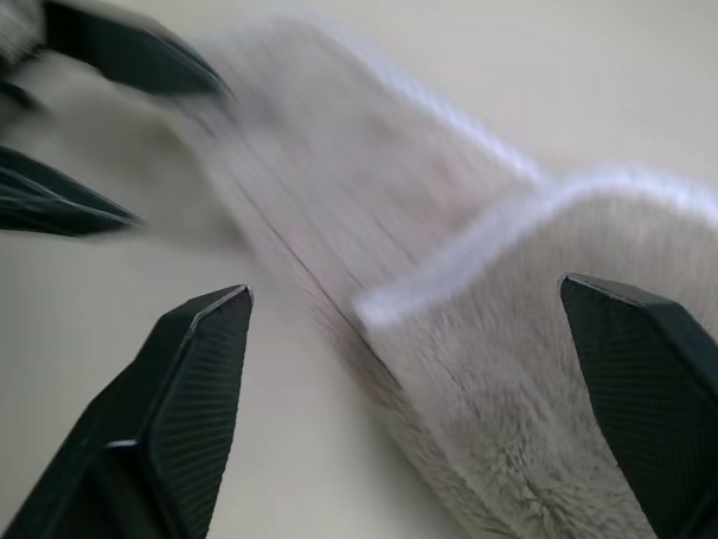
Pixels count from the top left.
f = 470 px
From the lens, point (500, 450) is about 12.3 cm away.
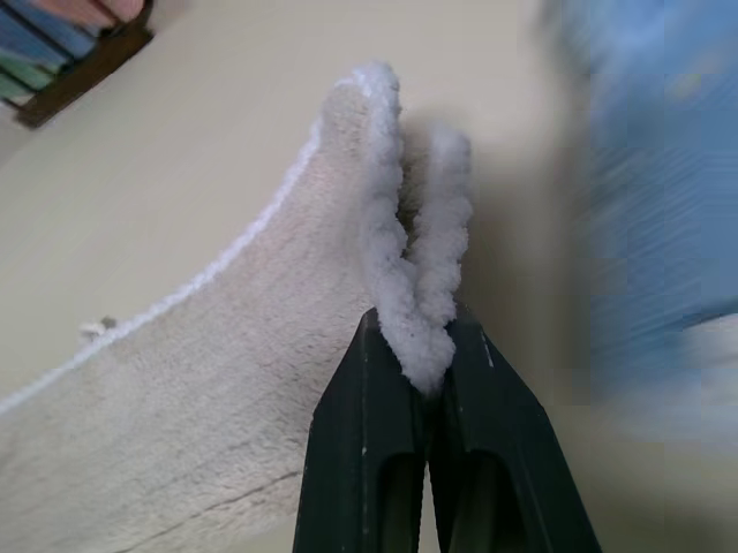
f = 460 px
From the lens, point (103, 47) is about 41.5 cm away.
